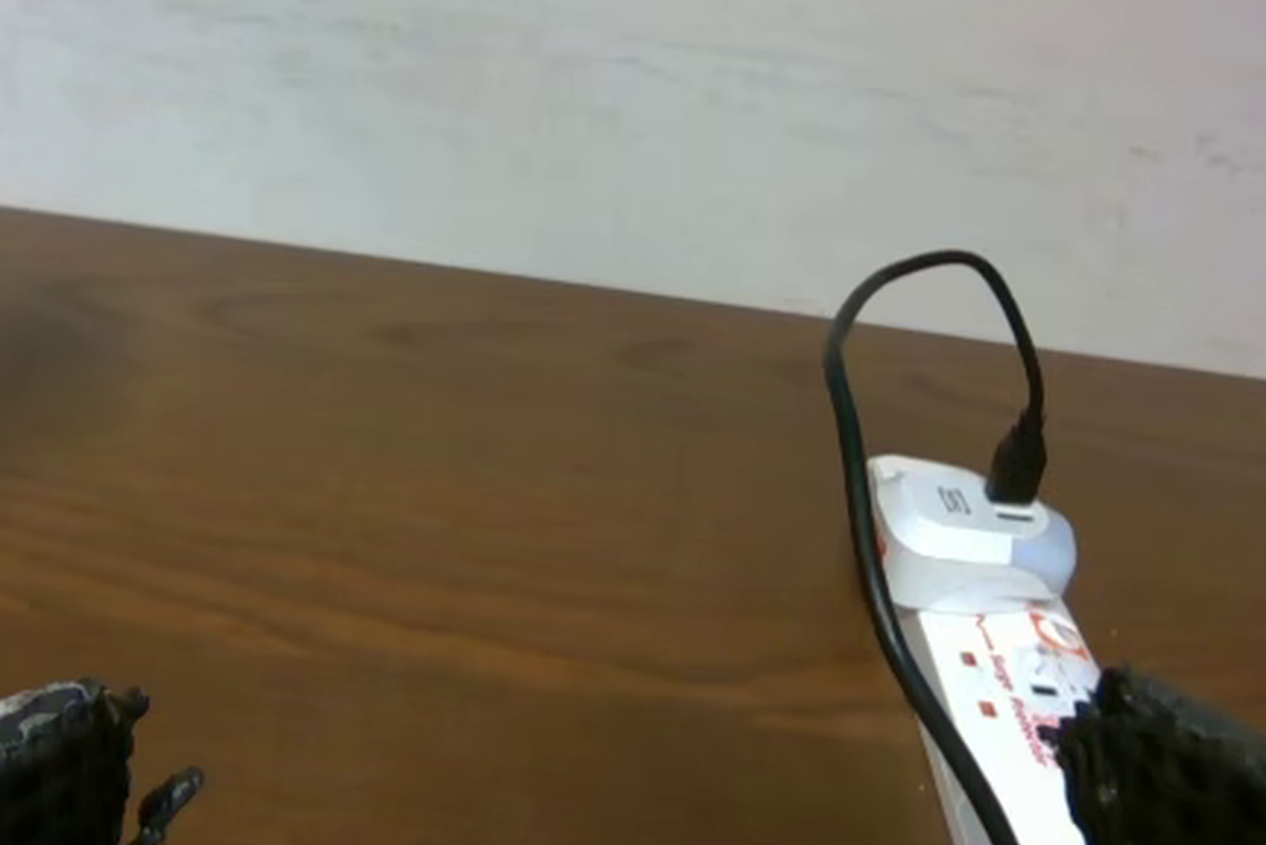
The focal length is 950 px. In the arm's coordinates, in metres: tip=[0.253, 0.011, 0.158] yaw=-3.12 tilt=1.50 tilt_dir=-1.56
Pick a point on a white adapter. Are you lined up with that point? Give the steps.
White adapter: at (978, 556)
Spot straight below the gripper: below the picture
Gap right in the picture ≈ 0.148 m
Gap up in the picture ≈ 0.203 m
Picture right, in the arm's axes = (cos(yaw), sin(yaw)) = (cos(-3.12), sin(-3.12)) = (-1.000, -0.022)
Picture up, in the arm's axes = (-sin(yaw), cos(yaw)) = (0.022, -1.000)
Move = gap right · picture right + gap up · picture up = 0.148 · (-1.000, -0.022) + 0.203 · (0.022, -1.000) = (-0.144, -0.206) m
Goal = tip + move = (0.253, 0.011) + (-0.144, -0.206) = (0.109, -0.195) m
Length of the move = √((-0.144)² + (-0.206)²) = 0.251 m
Lined up (within 0.02 m)? 0.251 ≥ 0.02, so no
